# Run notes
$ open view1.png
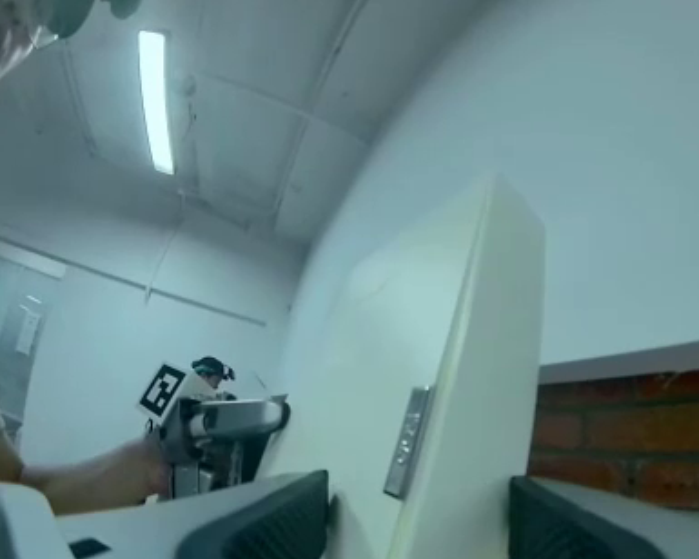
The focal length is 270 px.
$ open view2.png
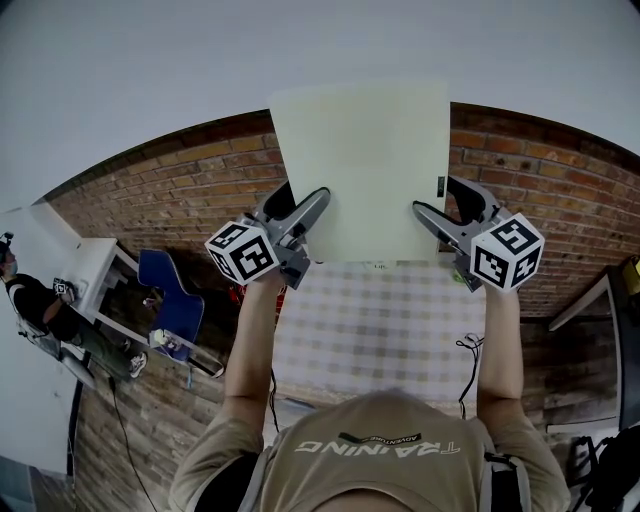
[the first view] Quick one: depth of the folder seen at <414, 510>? The folder seen at <414, 510> is at a depth of 0.06 m.
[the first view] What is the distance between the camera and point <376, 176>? The depth at point <376, 176> is 1.28 m.
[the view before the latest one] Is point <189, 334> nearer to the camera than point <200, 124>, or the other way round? Between point <200, 124> and point <189, 334>, the one that comes first in depth is point <200, 124>.
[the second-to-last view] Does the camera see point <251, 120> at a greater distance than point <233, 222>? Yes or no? no
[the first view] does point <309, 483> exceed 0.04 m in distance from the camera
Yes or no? yes
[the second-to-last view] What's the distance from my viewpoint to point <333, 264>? Looking through the camera, point <333, 264> is about 1.41 m away.
